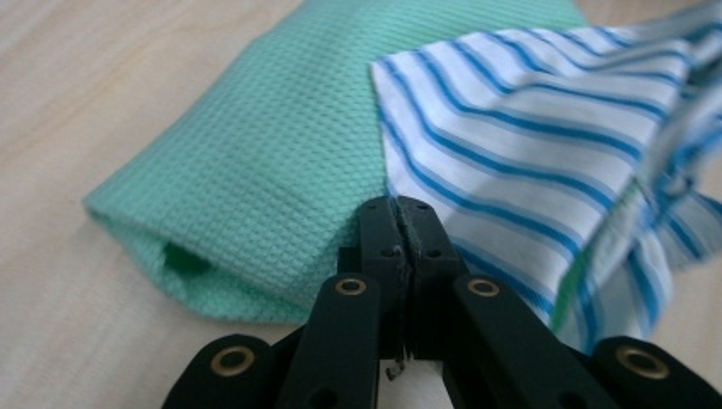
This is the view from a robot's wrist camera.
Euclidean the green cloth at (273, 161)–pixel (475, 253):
6 centimeters.
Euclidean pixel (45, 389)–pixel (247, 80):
10 centimeters.
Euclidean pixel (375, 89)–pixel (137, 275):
9 centimeters.
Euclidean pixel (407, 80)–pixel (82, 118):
10 centimeters.
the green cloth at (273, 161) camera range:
10 centimeters.
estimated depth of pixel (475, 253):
9 centimeters.
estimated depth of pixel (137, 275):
11 centimeters.
